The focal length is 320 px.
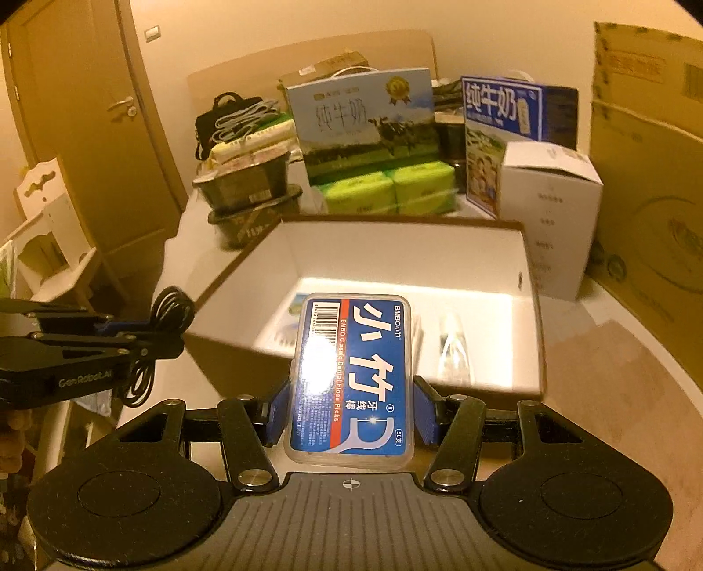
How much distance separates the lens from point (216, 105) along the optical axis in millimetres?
1308

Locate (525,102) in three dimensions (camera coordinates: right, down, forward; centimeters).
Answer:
(27.2, -31.2, 38.5)

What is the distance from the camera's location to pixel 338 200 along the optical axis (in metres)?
0.571

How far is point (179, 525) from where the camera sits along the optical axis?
0.131 ft

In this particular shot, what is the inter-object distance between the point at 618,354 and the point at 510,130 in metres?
0.388

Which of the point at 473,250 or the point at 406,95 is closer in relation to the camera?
the point at 473,250

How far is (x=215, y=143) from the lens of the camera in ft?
3.564

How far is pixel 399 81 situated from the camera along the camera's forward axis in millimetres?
508

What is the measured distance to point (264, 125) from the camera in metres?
1.041

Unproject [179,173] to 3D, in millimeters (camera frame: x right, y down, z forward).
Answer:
(-937, -723, 1540)

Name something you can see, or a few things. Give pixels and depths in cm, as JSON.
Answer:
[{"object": "floss-pick case", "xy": [352, 378], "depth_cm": 12.6}]

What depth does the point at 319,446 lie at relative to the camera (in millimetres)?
110

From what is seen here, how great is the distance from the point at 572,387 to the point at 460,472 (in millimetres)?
340

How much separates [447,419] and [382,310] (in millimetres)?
63

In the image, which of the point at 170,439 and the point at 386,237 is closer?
the point at 170,439

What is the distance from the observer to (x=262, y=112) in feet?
3.343

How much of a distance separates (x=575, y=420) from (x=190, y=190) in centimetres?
190.8
